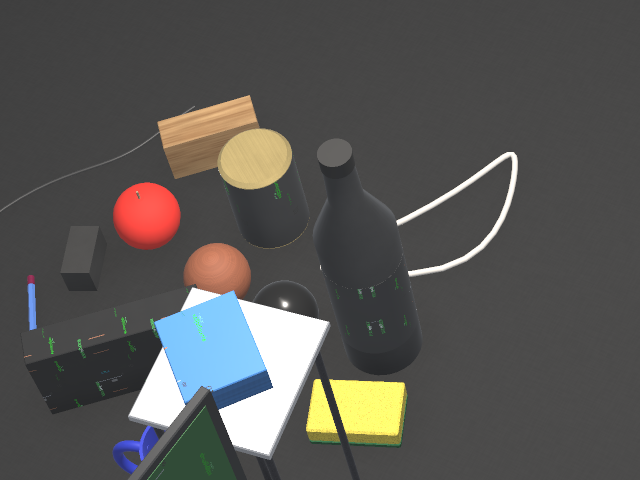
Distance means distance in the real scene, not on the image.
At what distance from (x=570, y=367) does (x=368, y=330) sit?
19.7 cm

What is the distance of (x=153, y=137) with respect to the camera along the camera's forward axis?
2064mm

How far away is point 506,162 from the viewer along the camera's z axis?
197.1cm

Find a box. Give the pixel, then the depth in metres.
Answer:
[214,351], 1.500 metres

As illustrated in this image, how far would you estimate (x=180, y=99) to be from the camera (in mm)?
2092

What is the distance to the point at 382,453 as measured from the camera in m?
1.802

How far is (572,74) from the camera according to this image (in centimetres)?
202.3

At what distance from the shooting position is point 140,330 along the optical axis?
181.1cm

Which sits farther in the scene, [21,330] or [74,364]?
[21,330]

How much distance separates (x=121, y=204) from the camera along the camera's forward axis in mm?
1947

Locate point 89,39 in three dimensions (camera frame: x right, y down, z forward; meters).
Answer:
(-0.257, -0.224, 2.164)

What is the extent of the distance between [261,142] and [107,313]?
0.750 ft

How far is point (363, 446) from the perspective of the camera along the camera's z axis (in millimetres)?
1810

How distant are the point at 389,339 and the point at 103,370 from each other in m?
0.276

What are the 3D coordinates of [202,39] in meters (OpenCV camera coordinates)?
(-0.129, -0.221, 2.137)

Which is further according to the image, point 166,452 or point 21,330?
point 21,330

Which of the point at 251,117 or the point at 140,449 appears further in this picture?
the point at 251,117

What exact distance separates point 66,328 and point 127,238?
0.514 ft
